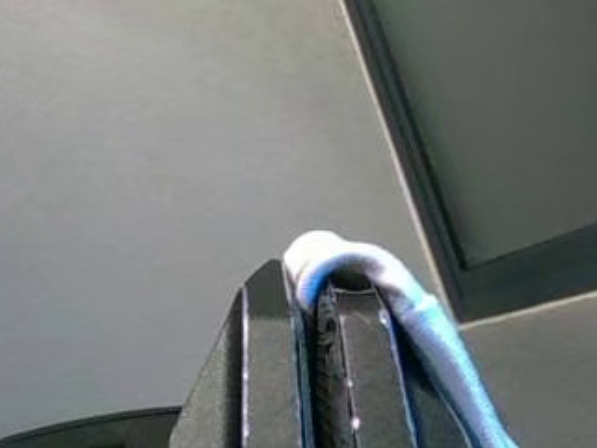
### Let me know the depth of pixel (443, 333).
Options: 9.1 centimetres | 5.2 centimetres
9.1 centimetres

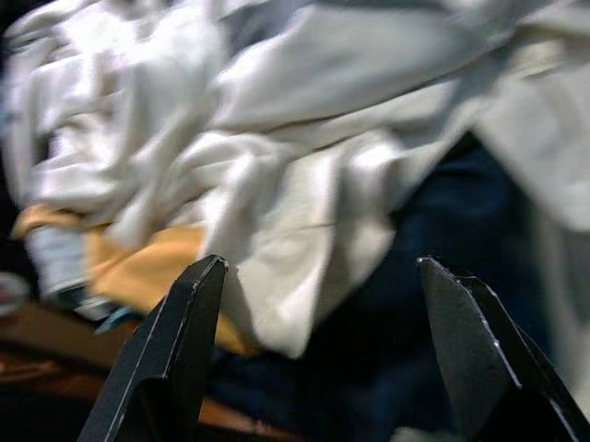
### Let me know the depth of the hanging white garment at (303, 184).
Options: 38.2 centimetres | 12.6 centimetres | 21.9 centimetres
12.6 centimetres

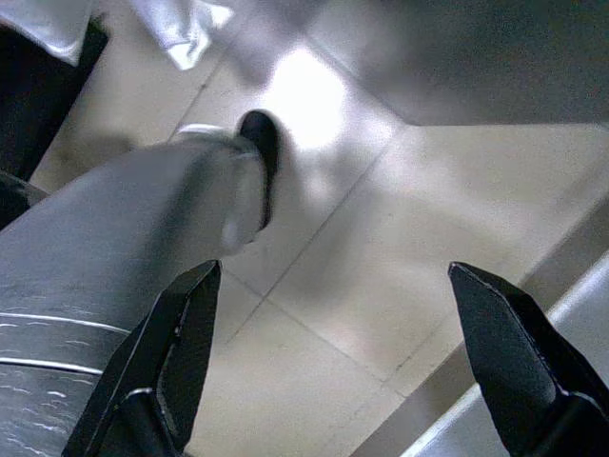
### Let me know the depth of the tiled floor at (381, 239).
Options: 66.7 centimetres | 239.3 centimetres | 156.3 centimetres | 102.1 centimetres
66.7 centimetres

